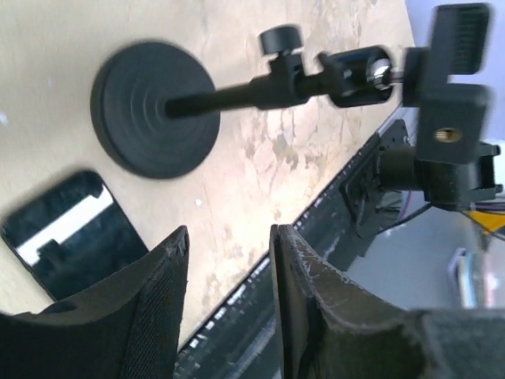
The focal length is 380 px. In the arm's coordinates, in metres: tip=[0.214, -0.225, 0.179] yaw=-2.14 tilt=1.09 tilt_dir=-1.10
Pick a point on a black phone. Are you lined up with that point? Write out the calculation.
Black phone: pixel (72, 238)
Spot straight below the gripper: (80, 210)
Error right in the picture ≈ -0.005 m
Error up in the picture ≈ -0.018 m
Picture right, in the arm's axes = (cos(yaw), sin(yaw)) = (cos(-2.14), sin(-2.14)) = (-0.539, -0.842)
Picture up, in the arm's axes = (-sin(yaw), cos(yaw)) = (0.842, -0.539)
Move = error right × picture right + error up × picture up = -0.005 × (-0.539, -0.842) + (-0.018) × (0.842, -0.539) = (-0.012, 0.014) m
Goal = tip + move = (0.214, -0.225) + (-0.012, 0.014) = (0.202, -0.211) m
Distance to move = √((-0.012)² + 0.014²) = 0.018 m
Lined up (within 0.02 m)? 0.018 < 0.02, so yes
